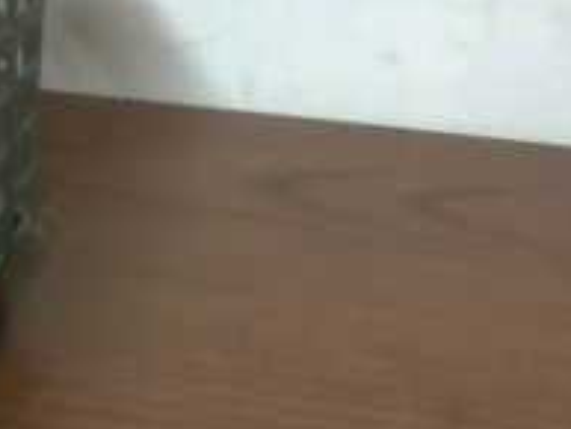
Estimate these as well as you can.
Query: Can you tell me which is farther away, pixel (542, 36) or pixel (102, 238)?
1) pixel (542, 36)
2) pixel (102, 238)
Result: 1
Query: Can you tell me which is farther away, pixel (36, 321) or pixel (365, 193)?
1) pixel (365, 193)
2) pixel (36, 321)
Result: 1
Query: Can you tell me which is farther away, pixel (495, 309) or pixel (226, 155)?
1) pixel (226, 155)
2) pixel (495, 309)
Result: 1
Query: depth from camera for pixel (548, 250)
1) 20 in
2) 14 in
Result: 1
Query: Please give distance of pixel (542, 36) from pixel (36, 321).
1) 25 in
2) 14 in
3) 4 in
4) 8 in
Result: 2
